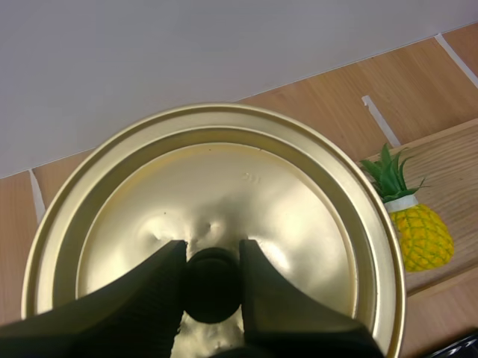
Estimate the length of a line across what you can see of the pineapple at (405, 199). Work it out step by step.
True size ≈ 12.4 cm
Edge pixels: (383, 147), (434, 267)
Size in the image = √((434 − 383)² + (267 − 147)²) = 130 px
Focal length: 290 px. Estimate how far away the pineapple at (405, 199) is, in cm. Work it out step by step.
Depth = focal length × true size ÷ size in the image = 290 × 12.4 ÷ 130 = 27.7 cm
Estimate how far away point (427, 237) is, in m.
0.271
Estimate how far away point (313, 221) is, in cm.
15.0
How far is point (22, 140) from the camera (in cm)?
32.0
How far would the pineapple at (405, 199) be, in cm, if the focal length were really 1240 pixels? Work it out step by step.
Depth = focal length × true size ÷ size in the image = 1240 × 12.4 ÷ 130 = 118.3 cm
